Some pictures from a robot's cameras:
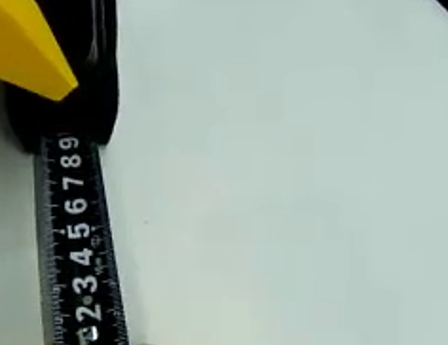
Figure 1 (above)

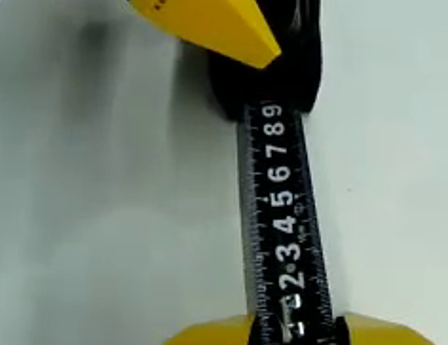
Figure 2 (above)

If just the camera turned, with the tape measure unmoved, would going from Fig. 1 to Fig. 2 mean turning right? No.
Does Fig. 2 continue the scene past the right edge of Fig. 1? No.
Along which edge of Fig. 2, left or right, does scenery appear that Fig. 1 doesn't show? Left.
